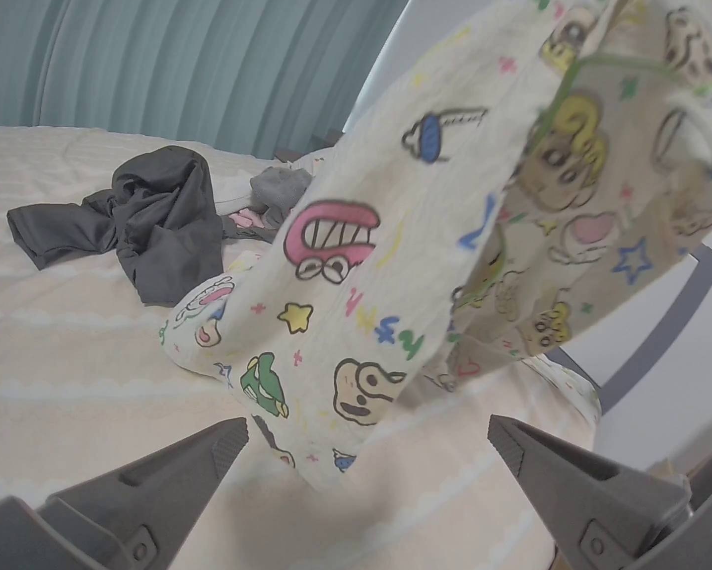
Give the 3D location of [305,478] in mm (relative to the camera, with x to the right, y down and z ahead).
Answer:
(-38, 139, 156)

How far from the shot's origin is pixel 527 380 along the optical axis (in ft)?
1.311

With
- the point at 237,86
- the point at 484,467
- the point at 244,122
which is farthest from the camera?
the point at 244,122

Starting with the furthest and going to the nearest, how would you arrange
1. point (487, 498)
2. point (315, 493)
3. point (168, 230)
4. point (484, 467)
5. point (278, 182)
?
point (278, 182) > point (168, 230) > point (484, 467) > point (487, 498) > point (315, 493)

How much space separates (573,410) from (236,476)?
0.561m

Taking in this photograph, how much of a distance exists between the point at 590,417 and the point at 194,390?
65.4 centimetres

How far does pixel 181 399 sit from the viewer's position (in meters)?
0.168

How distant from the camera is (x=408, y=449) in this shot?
8.26 inches

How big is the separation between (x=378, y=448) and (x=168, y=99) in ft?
5.142

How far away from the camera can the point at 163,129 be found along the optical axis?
98.4 centimetres

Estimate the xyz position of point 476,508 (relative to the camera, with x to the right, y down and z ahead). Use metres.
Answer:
(0.109, 0.204, 0.172)

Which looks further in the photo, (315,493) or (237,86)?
(237,86)

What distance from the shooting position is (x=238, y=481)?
0.138 metres

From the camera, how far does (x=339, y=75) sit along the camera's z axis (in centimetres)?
128.5

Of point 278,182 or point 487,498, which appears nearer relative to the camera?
point 487,498

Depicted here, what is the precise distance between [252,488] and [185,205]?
0.305m

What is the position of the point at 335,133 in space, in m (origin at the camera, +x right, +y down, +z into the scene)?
(-0.132, -0.929, 1.452)

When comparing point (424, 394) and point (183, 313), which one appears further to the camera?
point (424, 394)

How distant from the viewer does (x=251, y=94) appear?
1115 millimetres

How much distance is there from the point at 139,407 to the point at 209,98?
1.461 metres

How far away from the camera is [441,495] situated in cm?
17.6

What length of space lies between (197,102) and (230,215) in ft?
3.627

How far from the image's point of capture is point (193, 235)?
0.272m
